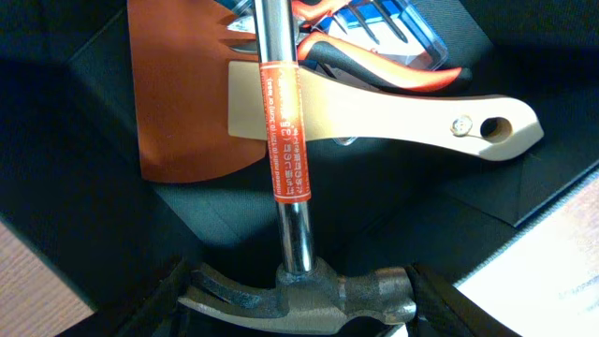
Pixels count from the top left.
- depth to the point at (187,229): 16.7cm
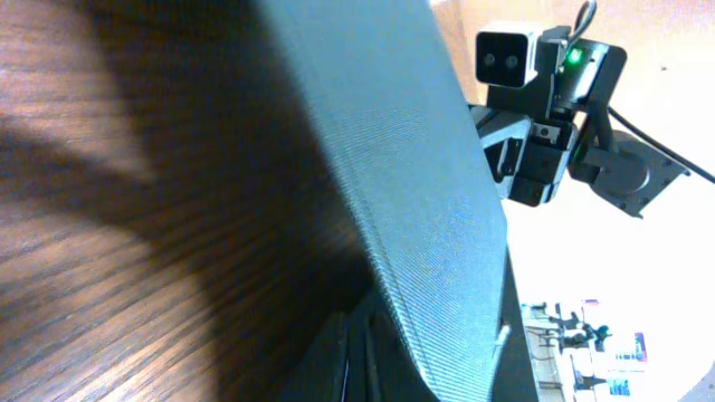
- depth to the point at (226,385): 13.0cm
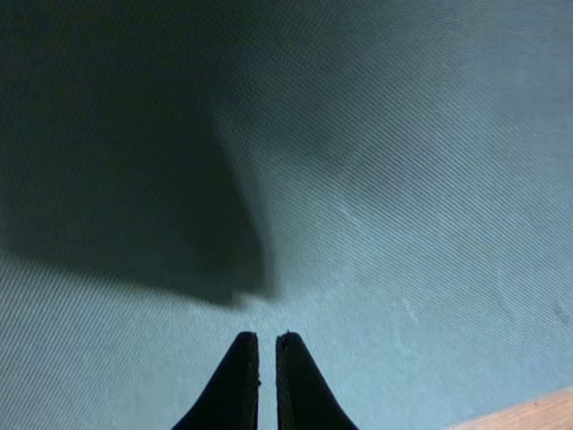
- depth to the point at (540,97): 10.6cm
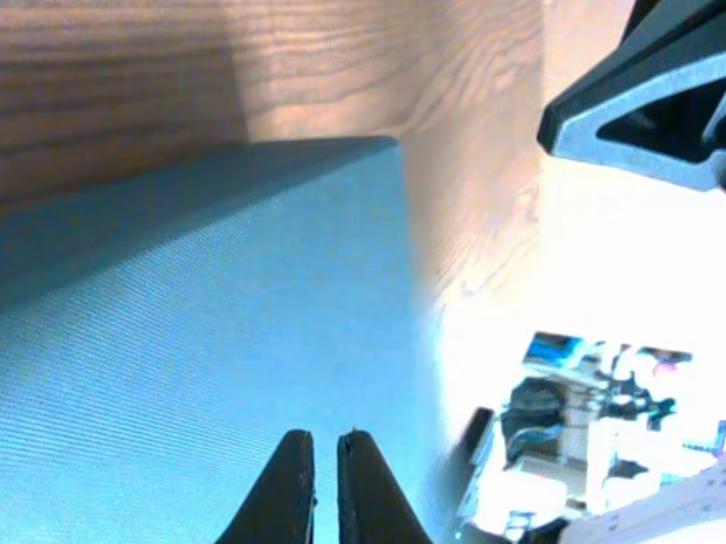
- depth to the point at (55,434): 11.1cm
